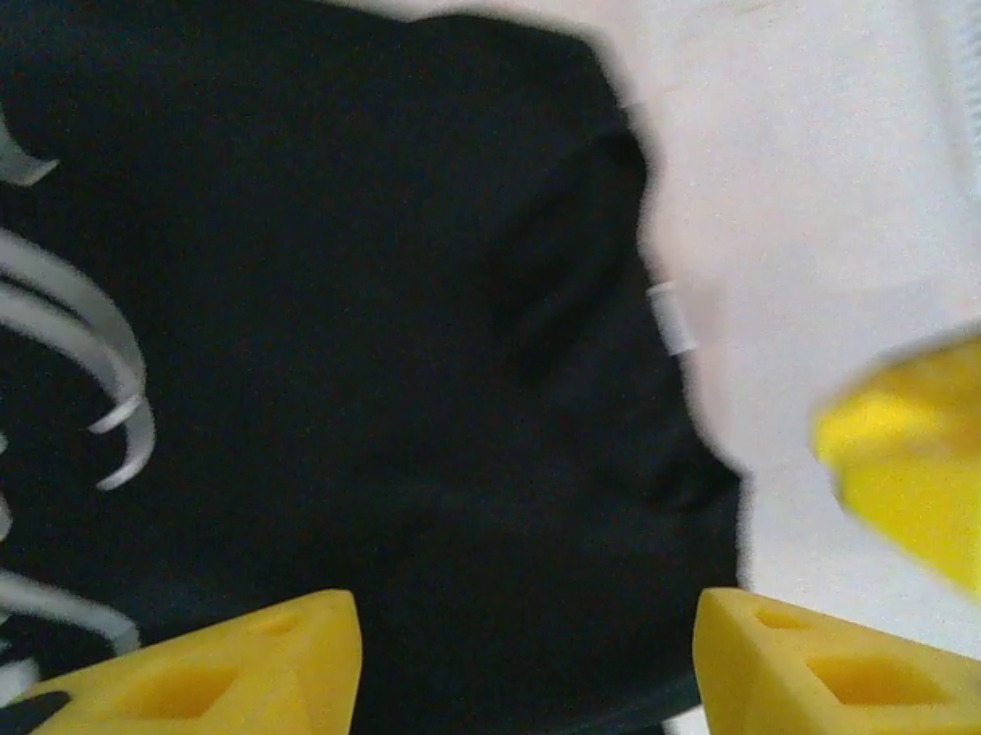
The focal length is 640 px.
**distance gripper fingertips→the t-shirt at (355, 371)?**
10 centimetres away.

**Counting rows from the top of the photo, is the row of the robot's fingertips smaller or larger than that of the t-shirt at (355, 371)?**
The row number is larger for the robot's fingertips.

